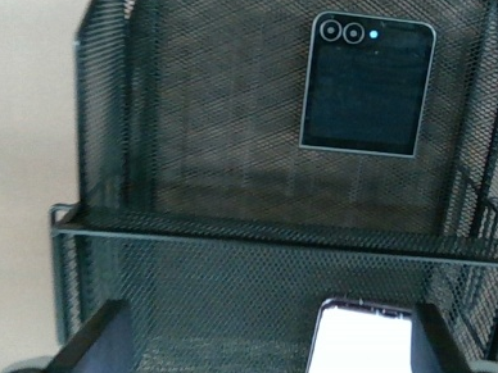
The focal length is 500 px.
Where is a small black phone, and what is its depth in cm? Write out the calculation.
Location: (369, 86)
Edges: (359, 153), (376, 17)
Apparent size = √((376 - 359)² + (153 - 17)²) = 137 px
True size ≈ 8.1 cm
Distance = focal length × true size / apparent size = 500 × 8.1 / 137 = 29.6 cm
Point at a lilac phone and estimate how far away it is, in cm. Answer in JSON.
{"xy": [362, 367], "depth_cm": 27.6}
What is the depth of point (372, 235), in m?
0.265
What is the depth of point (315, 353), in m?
0.275
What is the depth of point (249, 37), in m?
0.360
